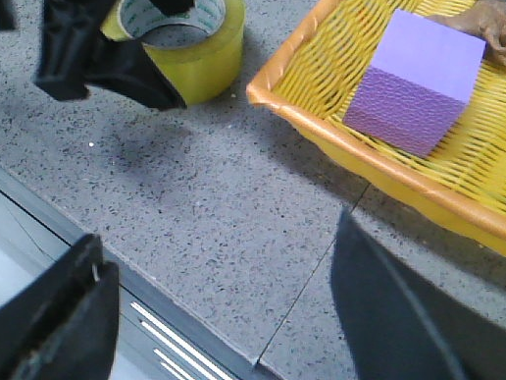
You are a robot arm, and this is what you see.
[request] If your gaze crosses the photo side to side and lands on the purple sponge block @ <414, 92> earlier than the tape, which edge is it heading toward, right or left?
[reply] left
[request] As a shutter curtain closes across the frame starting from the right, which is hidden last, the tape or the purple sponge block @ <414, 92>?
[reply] the tape
